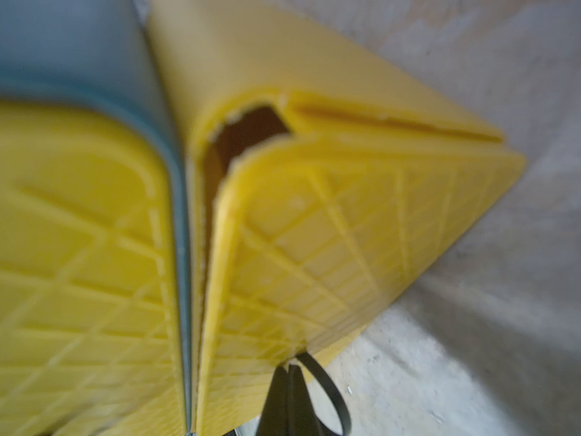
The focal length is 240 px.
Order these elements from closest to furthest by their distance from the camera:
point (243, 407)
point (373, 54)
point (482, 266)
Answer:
point (482, 266)
point (373, 54)
point (243, 407)

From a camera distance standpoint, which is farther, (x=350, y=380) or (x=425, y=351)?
(x=350, y=380)

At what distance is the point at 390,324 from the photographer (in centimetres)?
10.2

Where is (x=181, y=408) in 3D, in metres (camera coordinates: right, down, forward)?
(-0.042, 0.069, 0.091)

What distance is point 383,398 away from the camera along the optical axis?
0.110 meters

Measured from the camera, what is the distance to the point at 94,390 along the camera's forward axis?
0.054m

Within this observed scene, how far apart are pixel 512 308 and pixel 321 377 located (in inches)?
2.58

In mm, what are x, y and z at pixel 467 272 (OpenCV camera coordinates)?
(55, 16, 75)

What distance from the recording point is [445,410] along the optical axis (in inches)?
3.34

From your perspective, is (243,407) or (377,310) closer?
(377,310)

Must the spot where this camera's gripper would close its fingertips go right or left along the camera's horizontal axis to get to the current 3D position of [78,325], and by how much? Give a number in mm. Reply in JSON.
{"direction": "left", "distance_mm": 35}

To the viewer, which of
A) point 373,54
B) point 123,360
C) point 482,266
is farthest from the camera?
point 373,54

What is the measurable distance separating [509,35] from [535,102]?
1.7cm

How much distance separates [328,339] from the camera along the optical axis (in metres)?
0.095

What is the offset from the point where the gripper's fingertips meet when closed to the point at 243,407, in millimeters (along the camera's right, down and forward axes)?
(-25, 36, 29)

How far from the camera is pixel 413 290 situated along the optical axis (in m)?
0.092

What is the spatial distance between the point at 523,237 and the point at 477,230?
1.0 centimetres

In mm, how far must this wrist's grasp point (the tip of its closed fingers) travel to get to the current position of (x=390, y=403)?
52

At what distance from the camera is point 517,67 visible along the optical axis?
0.061 metres

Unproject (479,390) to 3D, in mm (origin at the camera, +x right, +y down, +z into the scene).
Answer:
(60, 51, 75)

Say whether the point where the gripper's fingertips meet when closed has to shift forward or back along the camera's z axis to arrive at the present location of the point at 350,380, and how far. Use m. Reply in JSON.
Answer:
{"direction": "forward", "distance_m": 0.037}

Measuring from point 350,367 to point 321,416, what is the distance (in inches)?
2.33

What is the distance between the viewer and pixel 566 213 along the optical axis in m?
0.056

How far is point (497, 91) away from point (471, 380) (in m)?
0.081

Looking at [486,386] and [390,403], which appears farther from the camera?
[390,403]

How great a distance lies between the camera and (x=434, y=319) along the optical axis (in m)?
0.085

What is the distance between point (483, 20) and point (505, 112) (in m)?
0.024
